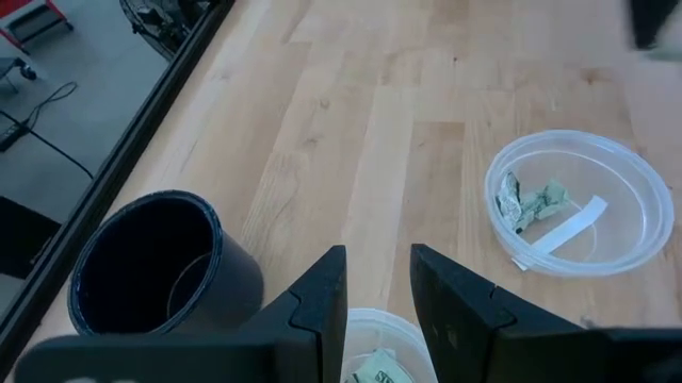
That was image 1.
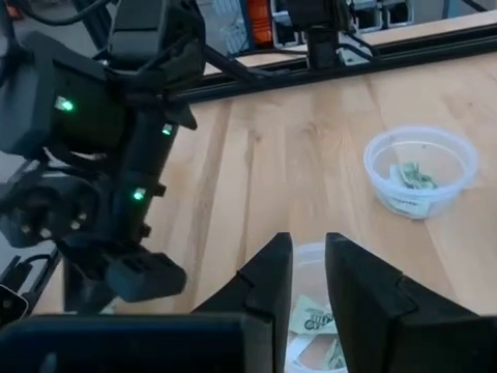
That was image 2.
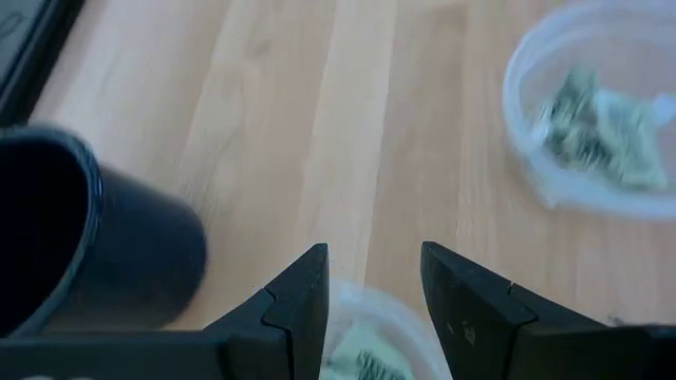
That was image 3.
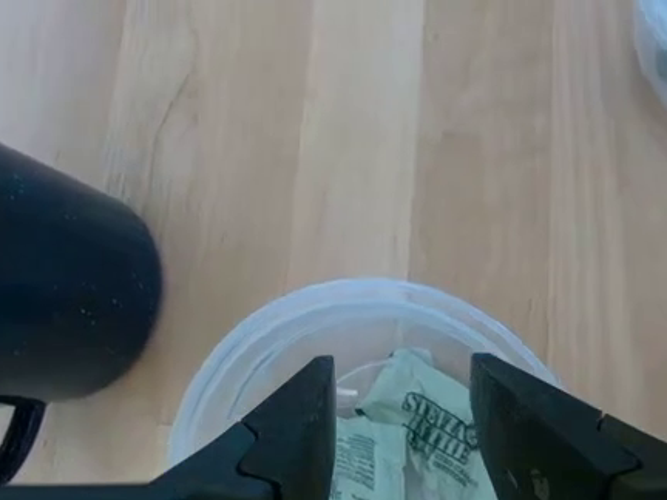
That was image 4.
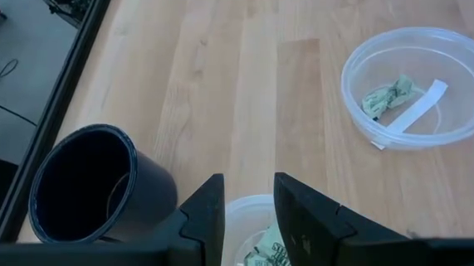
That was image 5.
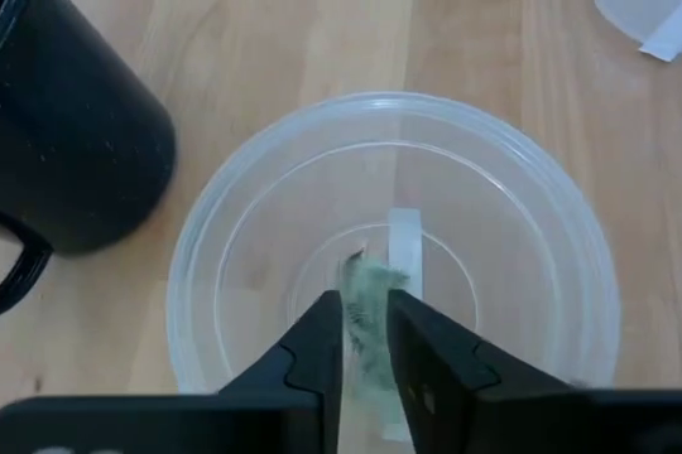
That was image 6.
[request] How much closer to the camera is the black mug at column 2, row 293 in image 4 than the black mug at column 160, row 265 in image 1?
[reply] 5.6 inches
